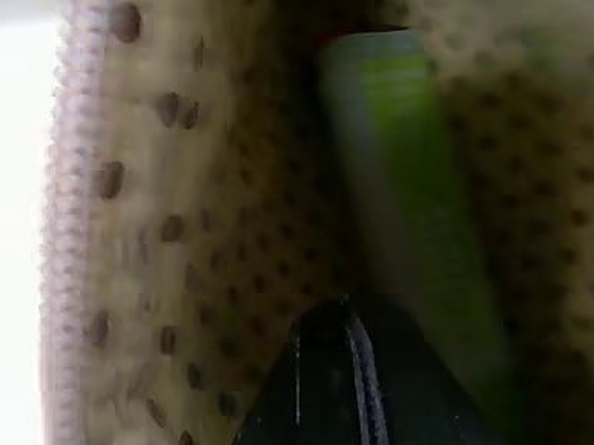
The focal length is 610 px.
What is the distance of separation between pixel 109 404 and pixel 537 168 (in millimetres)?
88

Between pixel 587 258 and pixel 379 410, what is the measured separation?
0.207 feet

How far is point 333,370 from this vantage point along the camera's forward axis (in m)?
0.07

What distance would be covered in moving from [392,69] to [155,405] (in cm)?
8.1

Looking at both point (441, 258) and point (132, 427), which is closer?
point (132, 427)

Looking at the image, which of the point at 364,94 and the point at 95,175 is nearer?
the point at 95,175

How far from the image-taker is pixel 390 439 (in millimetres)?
62

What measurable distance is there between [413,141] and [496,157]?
1.7 cm

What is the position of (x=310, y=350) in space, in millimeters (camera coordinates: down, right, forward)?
(15, 2, 72)

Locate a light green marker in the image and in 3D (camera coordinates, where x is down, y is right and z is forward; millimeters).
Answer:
[425,224], at (1, 26, 120)

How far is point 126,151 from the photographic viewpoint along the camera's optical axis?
66mm

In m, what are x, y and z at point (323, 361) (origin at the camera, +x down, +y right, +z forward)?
(0.016, 0.003, 0.071)

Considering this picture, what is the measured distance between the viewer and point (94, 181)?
2.50 inches

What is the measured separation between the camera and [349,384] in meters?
0.07

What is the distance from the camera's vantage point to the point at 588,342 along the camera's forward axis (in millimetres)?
105

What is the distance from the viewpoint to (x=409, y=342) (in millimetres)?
73

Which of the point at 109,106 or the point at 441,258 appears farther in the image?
the point at 441,258

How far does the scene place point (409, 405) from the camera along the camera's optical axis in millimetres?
65
